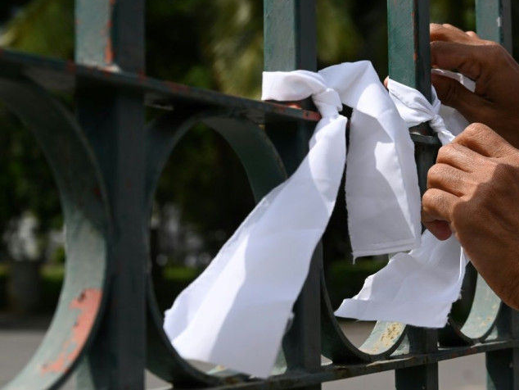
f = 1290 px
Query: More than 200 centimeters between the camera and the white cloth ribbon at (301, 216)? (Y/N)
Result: N.
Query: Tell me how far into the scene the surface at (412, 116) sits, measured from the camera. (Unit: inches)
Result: About 43.4 inches.
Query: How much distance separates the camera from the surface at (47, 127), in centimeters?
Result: About 81.7 centimeters.
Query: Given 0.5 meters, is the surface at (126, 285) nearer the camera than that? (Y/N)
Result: N.
